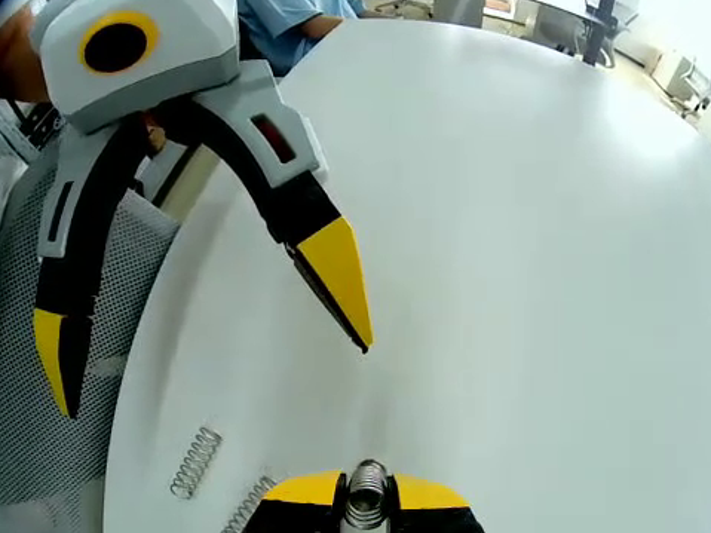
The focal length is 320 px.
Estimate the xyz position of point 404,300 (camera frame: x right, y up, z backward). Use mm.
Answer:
(30, -21, -191)

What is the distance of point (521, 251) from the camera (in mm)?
200

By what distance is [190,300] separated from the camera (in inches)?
8.24

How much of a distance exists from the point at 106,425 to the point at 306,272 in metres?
0.253

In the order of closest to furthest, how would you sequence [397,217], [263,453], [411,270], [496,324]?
[263,453] → [496,324] → [411,270] → [397,217]

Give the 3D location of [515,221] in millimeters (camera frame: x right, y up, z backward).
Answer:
(117, 37, -212)

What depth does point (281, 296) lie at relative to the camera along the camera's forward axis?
20.2cm

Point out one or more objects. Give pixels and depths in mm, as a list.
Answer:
- spring (370, 490): 87 mm

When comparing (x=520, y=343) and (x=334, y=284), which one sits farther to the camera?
(x=520, y=343)

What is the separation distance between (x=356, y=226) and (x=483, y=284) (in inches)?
3.70

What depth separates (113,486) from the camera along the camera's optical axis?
0.145 metres

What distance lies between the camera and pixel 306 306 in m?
0.196

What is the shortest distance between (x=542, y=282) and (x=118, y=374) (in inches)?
13.57

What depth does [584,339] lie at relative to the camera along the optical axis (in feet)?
0.545

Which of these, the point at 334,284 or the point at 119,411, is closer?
the point at 334,284

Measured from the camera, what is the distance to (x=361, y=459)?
0.150m

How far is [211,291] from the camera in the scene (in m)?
0.210

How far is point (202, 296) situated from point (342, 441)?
5.54 inches
